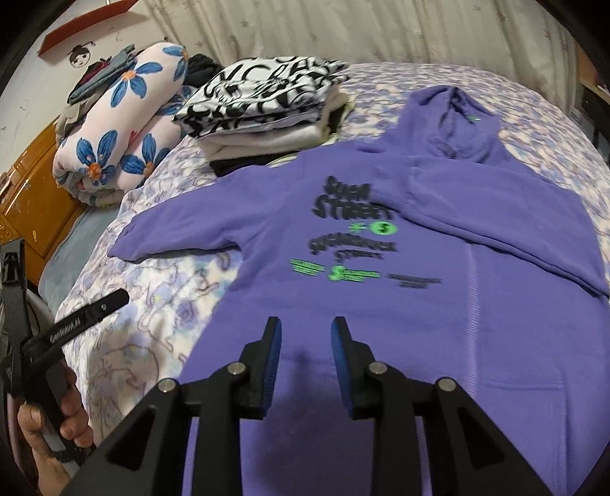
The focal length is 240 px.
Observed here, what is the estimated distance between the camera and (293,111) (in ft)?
1.049

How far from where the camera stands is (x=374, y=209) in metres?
0.261

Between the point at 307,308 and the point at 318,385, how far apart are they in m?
0.069

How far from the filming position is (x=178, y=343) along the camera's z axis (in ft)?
0.730

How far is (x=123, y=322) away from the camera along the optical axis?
253 millimetres

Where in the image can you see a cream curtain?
[343, 30]

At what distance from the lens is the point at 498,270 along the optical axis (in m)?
0.175

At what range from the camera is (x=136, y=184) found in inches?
21.77

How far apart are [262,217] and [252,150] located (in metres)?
0.202

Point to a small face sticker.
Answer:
(79,55)

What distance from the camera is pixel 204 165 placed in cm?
48.5

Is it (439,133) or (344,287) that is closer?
(344,287)

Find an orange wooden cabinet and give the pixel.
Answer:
(34, 202)

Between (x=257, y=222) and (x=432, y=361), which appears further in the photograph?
(x=257, y=222)

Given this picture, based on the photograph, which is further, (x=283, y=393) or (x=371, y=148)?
(x=371, y=148)

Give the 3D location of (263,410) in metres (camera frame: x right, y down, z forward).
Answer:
(-0.014, 0.048, 0.065)

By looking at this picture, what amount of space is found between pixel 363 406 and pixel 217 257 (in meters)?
0.264

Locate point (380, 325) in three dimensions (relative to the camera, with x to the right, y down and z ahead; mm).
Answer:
(61, 51, 180)

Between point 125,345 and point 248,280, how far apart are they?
203 mm

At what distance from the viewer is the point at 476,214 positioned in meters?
0.217
